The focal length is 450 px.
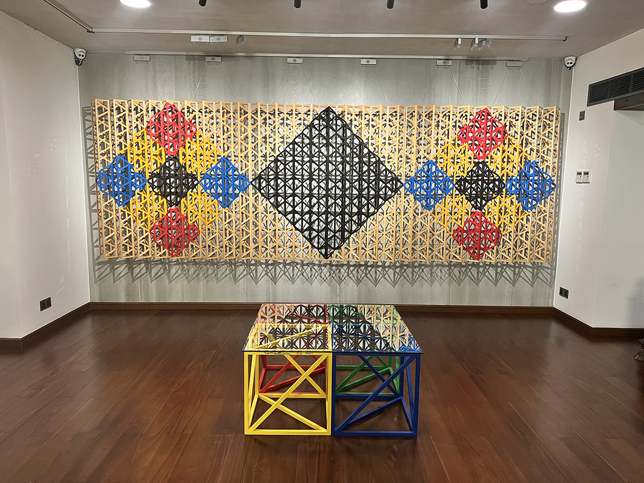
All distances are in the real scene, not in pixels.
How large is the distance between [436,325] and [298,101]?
2.95 meters

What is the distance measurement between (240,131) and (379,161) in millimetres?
1614

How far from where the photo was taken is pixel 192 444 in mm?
2582

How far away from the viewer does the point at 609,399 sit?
10.5 feet

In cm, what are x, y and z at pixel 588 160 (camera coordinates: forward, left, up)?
(476, -283, 86)

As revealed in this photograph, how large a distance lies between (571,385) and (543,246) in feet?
7.08

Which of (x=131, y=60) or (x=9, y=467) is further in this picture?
(x=131, y=60)

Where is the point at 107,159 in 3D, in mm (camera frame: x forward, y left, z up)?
(5102, 2438, 931)

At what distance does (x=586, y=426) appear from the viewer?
9.25ft

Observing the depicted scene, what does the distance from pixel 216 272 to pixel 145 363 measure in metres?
1.74

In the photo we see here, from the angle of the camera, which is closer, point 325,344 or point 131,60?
point 325,344

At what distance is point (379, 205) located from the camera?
203 inches

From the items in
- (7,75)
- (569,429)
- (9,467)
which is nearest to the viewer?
(9,467)

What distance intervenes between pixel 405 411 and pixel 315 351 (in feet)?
2.84

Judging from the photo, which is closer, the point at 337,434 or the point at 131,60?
the point at 337,434

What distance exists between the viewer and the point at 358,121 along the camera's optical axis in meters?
5.05

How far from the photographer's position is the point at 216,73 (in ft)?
16.7

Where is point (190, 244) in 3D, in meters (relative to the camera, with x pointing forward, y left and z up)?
(5.14, 1.51, -0.04)

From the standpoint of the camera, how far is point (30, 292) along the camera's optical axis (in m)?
4.24

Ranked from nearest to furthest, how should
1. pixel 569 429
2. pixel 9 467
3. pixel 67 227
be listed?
pixel 9 467 < pixel 569 429 < pixel 67 227

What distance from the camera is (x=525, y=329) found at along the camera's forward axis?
4773mm

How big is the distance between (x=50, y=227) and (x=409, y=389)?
3876mm

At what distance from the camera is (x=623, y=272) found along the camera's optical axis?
4.56 meters
